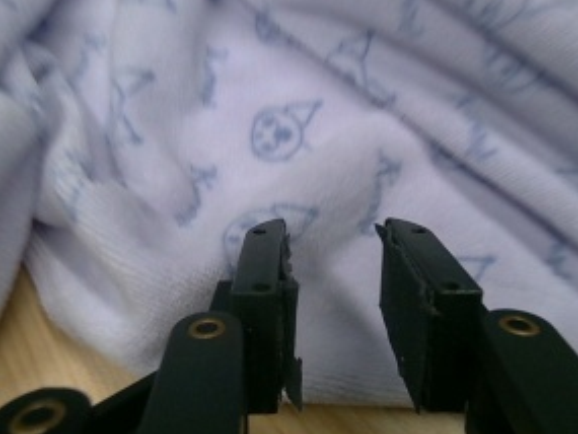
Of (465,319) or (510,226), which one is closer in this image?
(465,319)

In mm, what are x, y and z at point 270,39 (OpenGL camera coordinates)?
(-8, 79, -197)

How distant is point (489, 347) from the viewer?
69 millimetres

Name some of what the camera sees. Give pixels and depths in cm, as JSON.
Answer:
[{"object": "cloth", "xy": [293, 132], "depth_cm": 17.9}]

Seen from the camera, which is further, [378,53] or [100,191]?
[378,53]

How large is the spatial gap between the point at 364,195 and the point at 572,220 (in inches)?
3.09

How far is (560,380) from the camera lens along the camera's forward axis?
61 mm

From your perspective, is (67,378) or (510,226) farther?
(510,226)

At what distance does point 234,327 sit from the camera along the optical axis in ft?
0.240

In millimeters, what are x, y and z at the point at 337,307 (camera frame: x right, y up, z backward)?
(17, -31, -151)

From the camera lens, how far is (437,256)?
0.294ft

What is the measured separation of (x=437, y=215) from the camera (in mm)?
166

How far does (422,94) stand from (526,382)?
5.64 inches

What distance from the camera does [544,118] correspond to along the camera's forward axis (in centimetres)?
17.4

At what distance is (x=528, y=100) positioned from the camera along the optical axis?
17.5cm

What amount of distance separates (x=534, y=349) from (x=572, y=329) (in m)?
0.094

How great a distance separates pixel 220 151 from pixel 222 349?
122 millimetres

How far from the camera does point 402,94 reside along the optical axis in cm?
18.2
